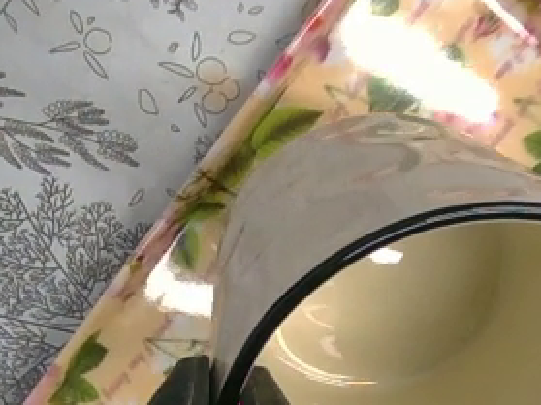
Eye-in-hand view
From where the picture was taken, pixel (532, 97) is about 27.0 cm away.
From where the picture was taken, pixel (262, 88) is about 24.0 cm away.
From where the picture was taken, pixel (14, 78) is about 23.9 cm away.
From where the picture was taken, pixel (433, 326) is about 20.5 cm away.
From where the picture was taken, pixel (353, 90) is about 25.8 cm away.
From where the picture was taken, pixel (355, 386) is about 20.8 cm away.
